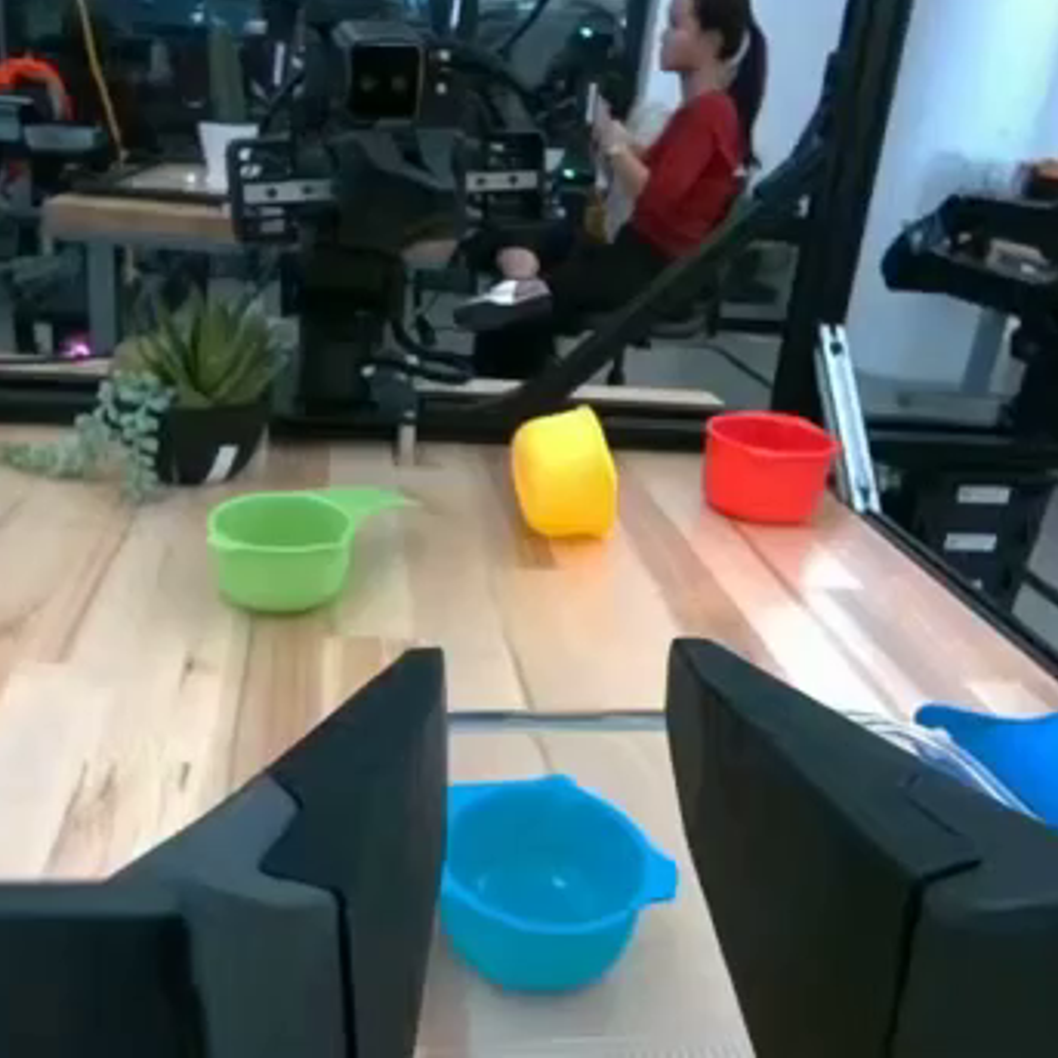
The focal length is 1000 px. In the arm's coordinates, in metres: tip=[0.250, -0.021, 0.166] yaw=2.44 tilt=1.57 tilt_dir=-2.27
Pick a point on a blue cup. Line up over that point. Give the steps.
Blue cup: at (553, 874)
Going straight down, the gripper lands: below the picture
Gap right in the picture ≈ 0.033 m
Gap up in the picture ≈ 0.167 m
Picture right, in the arm's axes = (cos(yaw), sin(yaw)) = (cos(2.44), sin(2.44)) = (-0.764, 0.645)
Picture up, in the arm's axes = (-sin(yaw), cos(yaw)) = (-0.645, -0.764)
Move = gap right * picture right + gap up * picture up = 0.033 * (-0.764, 0.645) + 0.167 * (-0.645, -0.764) = (-0.133, -0.106) m
New position = tip + move = (0.250, -0.021) + (-0.133, -0.106) = (0.117, -0.127) m
Length of the move = sqrt((-0.133)^2 + (-0.106)^2) = 0.170 m
Lined up to begin with (within 0.02 m)? 0.170 >= 0.02, so no
